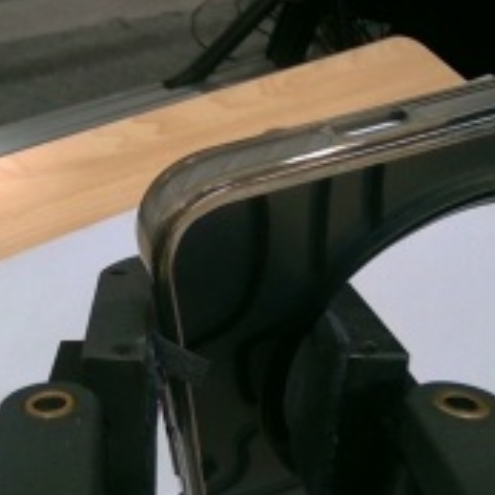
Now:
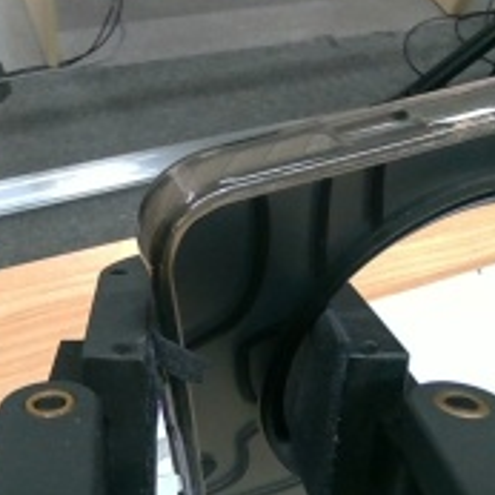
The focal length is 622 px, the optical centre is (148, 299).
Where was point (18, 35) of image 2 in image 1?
out of view
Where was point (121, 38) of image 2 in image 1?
out of view
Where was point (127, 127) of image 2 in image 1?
out of view
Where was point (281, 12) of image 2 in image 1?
out of view
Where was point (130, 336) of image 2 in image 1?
on the gripper
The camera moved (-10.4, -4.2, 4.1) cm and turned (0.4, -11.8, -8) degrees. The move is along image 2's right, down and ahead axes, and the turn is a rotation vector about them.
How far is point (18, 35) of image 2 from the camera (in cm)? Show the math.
Same point in image 1: out of view, so can't triangulate
Depth by eye: about 161.6 cm
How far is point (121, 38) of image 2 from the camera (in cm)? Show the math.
Same point in image 1: out of view, so can't triangulate
Depth by eye: about 163.2 cm
